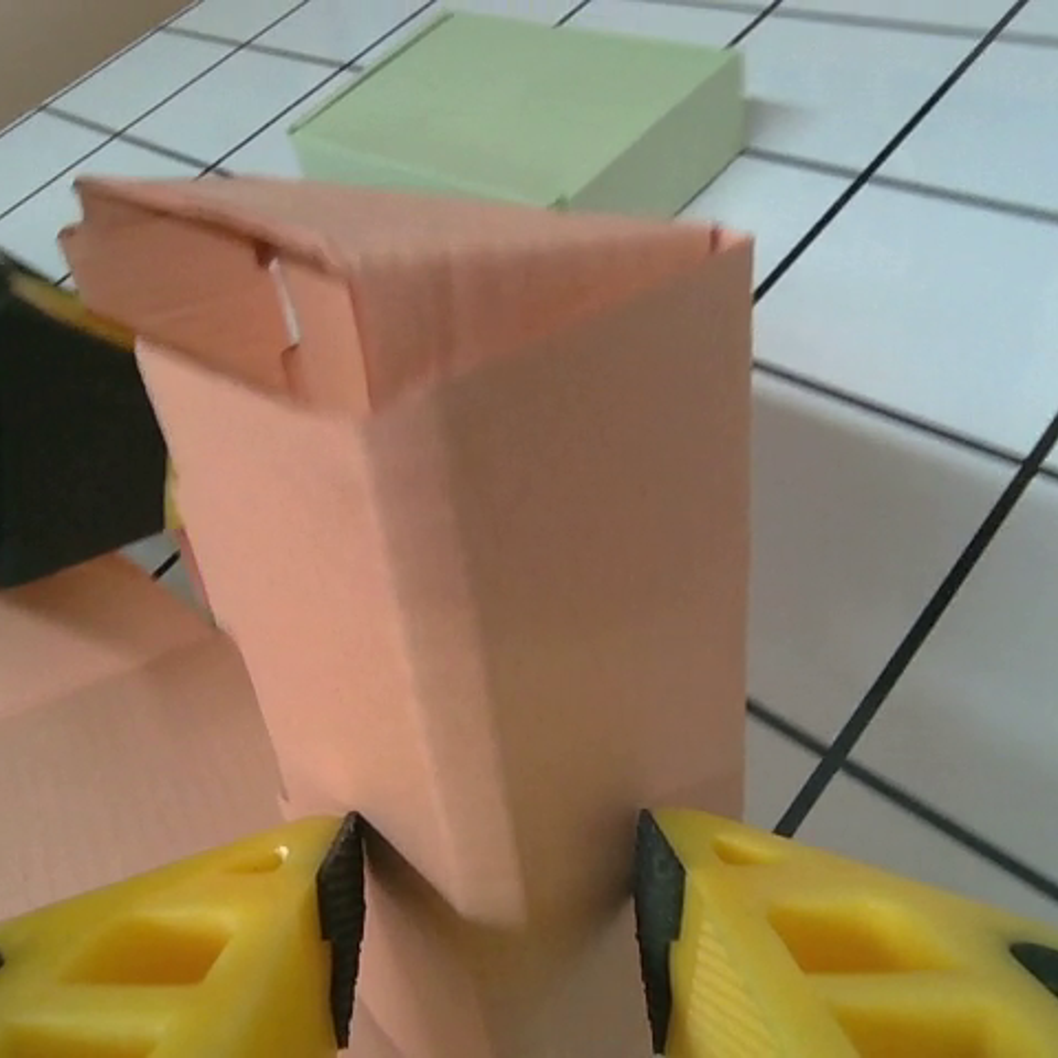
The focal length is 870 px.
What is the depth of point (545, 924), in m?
0.091
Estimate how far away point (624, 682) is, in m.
0.086
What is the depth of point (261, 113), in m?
0.471
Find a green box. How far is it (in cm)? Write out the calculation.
Position in the image: (492, 109)
Endpoints: (345, 91), (743, 137)
Apparent size = √((743 - 345)² + (137 - 91)²) = 401 px
True size ≈ 16.5 cm
Distance = focal length · true size / apparent size = 870 · 16.5 / 401 = 35.8 cm
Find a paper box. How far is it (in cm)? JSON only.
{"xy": [408, 556], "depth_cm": 6.8}
